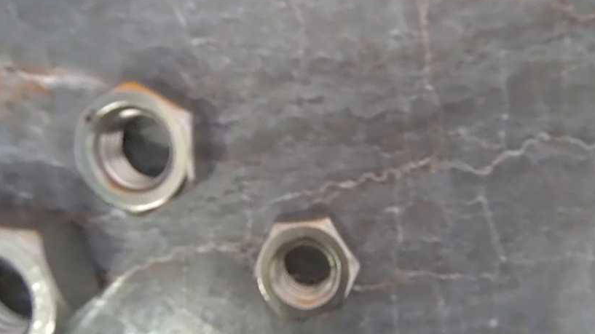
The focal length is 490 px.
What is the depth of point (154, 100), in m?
0.076
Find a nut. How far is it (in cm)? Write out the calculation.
Location: (133, 144)
Endpoints: (79, 118), (192, 181)
Size in the image = sqrt((192 - 79)**2 + (181 - 118)**2) = 129 px
Actual size ~ 2.1 cm
Depth = focal length * actual size / size in the image = 490 * 2.1 / 129 = 8.0 cm
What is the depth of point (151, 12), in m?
0.081
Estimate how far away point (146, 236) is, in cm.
8.7
